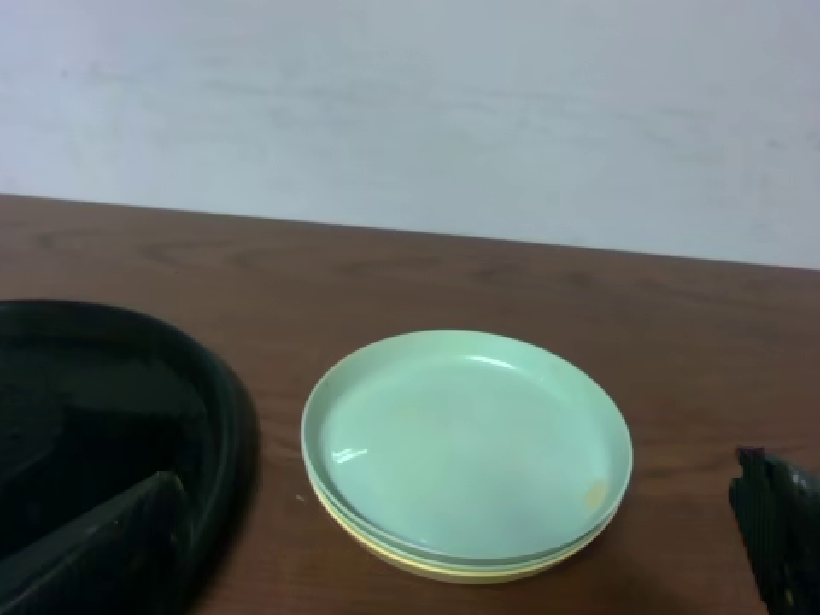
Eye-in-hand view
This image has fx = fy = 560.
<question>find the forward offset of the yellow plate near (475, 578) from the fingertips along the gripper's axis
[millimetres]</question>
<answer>106mm</answer>
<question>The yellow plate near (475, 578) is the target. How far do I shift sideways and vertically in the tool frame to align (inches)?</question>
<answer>0.5in right / 5.8in down</answer>
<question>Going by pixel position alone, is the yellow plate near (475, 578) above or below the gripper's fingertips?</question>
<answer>below</answer>
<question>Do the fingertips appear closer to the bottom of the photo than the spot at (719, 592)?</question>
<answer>no</answer>
